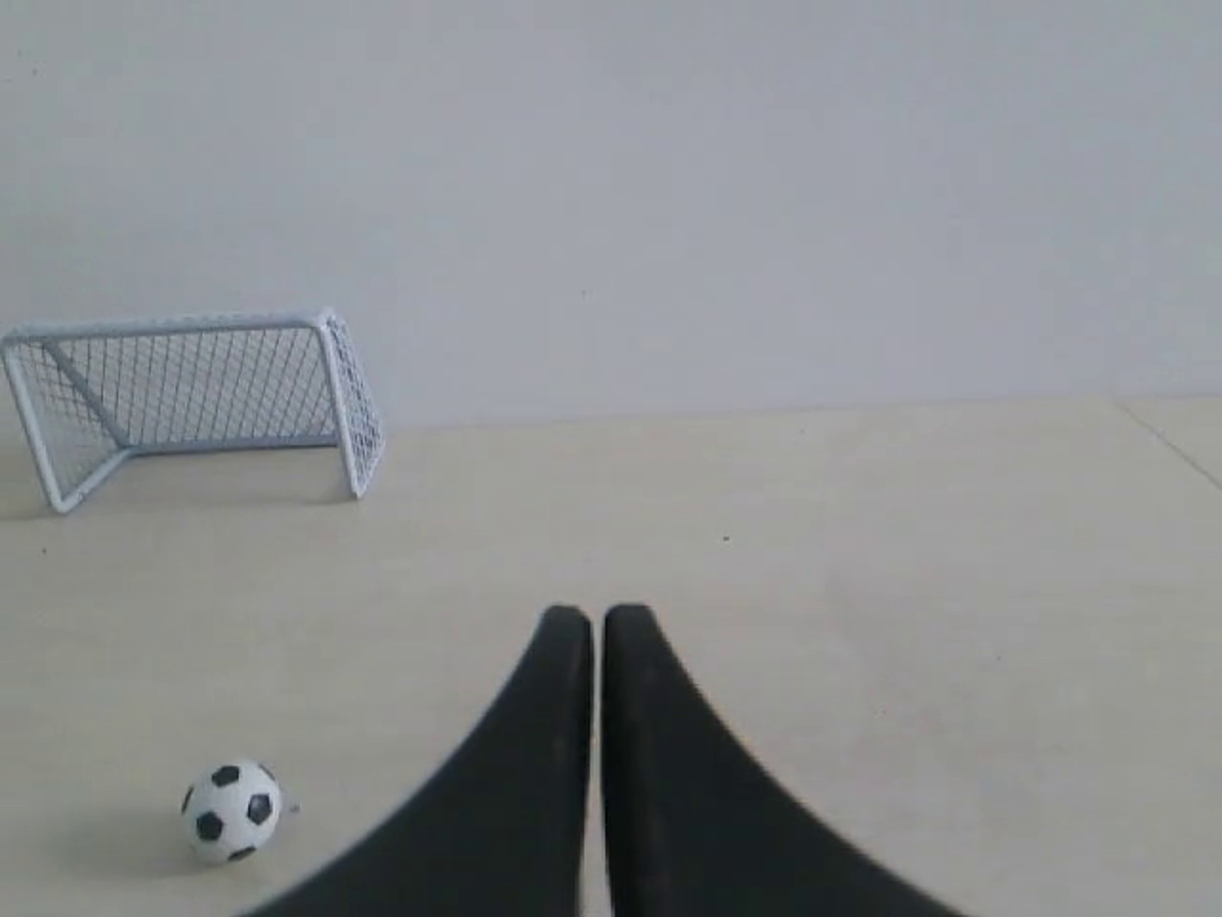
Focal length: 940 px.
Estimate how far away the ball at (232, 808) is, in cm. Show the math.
Actual span ≈ 3.4 cm
Edge pixels: (218, 766), (249, 855)
Span in the image = √((249 − 218)² + (855 − 766)²) = 94 px
Depth = focal length × actual span ÷ span in the image = 940 × 3.4 ÷ 94 = 34.0 cm
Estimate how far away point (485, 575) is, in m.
0.524
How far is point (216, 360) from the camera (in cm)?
65.6
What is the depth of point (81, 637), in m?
0.496
